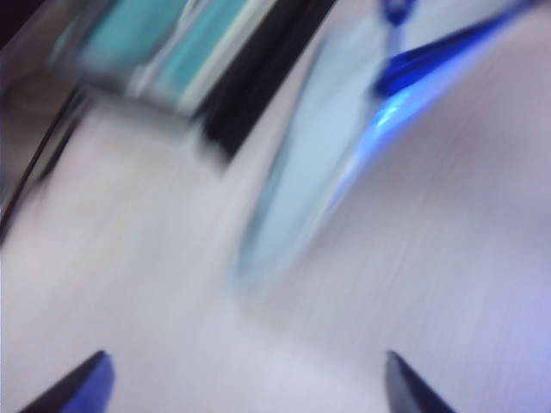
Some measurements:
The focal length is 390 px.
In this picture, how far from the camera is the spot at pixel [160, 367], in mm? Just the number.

338

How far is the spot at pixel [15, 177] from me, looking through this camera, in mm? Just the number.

482

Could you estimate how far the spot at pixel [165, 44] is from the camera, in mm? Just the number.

381

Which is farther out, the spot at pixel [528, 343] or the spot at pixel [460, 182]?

spot at pixel [460, 182]

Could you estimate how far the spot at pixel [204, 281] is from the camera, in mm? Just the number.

366

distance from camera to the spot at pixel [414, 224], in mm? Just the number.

341

